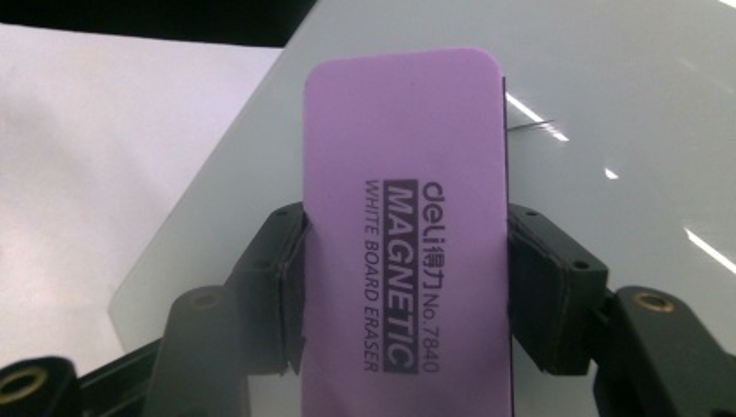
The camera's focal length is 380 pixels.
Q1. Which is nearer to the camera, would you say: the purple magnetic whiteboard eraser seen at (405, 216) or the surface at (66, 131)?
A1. the purple magnetic whiteboard eraser seen at (405, 216)

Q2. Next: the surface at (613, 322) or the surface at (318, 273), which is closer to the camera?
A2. the surface at (613, 322)

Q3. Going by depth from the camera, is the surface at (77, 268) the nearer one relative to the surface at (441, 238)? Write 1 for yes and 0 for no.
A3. 0

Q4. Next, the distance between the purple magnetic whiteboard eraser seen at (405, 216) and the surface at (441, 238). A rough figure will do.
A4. 1 cm

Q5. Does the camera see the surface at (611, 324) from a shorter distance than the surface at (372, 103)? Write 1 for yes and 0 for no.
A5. 1

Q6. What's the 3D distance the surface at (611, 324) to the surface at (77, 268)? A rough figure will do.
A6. 26 cm

